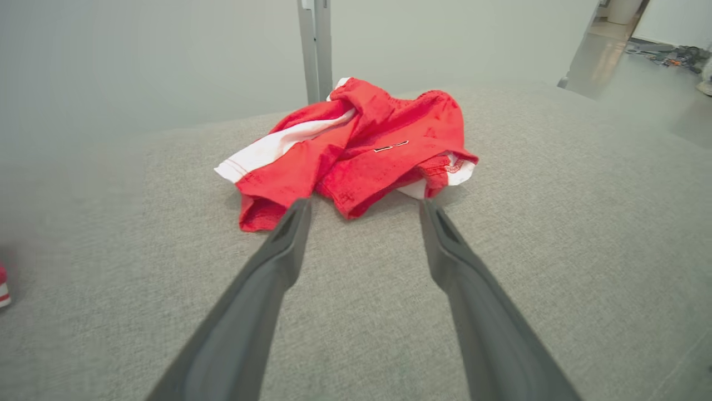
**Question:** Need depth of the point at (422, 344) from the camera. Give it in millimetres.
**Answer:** Depth: 167 mm.

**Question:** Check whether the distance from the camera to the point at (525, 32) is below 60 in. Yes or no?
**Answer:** Yes

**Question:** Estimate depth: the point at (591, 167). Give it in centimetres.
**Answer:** I'd say 31.4 cm.

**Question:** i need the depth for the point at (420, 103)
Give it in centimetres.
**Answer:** 33.5 cm or so.

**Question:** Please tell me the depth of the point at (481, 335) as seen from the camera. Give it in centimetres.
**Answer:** Roughly 6.0 cm.

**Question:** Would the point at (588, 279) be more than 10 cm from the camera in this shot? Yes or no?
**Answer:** Yes

